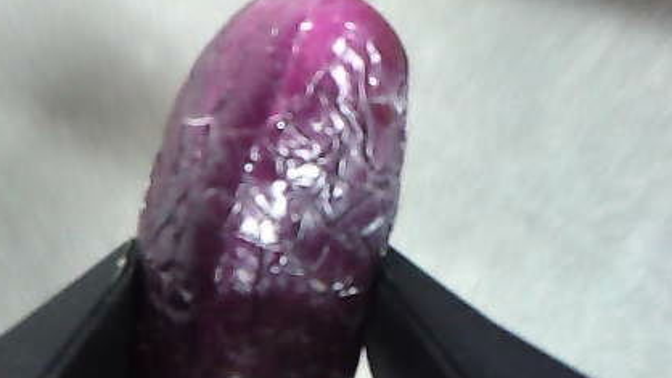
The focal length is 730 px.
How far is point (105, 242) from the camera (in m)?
0.35
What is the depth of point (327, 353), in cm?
10.6
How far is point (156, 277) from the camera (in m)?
0.11
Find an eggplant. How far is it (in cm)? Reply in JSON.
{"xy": [266, 219], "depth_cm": 9.9}
